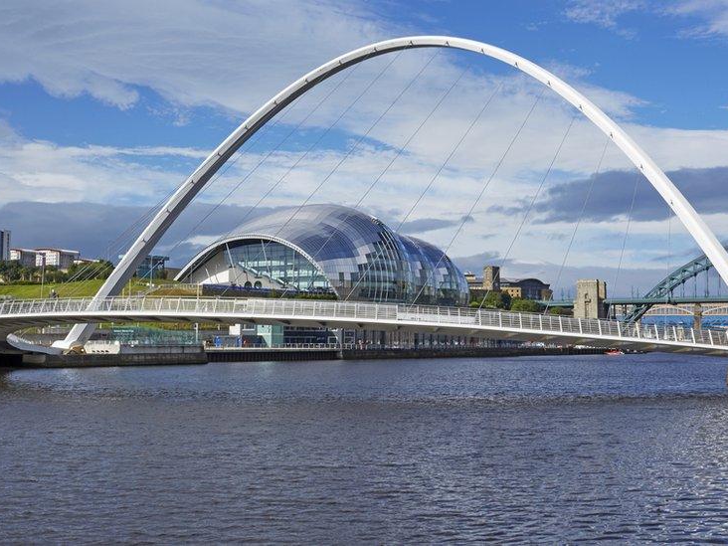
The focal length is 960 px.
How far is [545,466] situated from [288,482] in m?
7.49

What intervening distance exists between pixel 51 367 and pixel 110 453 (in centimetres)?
4768

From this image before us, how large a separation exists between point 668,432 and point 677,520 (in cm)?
1548

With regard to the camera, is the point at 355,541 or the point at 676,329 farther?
the point at 676,329

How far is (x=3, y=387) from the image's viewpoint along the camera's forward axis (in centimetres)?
5323

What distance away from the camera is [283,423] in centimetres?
3715

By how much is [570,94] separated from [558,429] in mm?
25946

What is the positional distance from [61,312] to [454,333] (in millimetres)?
22099

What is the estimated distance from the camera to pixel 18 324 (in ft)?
201

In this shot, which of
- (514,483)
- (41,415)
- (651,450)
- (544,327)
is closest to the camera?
(514,483)

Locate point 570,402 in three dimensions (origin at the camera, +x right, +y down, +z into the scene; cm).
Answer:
(1030, 645, 4798)

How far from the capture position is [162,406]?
43.6 metres

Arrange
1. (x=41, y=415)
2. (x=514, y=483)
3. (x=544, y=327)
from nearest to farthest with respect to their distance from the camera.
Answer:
1. (x=514, y=483)
2. (x=41, y=415)
3. (x=544, y=327)

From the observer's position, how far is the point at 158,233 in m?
72.0

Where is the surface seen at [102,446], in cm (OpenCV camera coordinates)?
(-830, 550, 3054)

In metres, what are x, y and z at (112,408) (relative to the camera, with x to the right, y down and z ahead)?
(-11.05, 5.95, 42.27)

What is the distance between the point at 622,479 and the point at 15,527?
14962 millimetres

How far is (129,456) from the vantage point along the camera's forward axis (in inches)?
1112

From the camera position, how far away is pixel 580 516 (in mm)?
20833

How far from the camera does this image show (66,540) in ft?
60.5

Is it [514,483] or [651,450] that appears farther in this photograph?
[651,450]

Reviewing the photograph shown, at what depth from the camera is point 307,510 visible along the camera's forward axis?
69.8ft
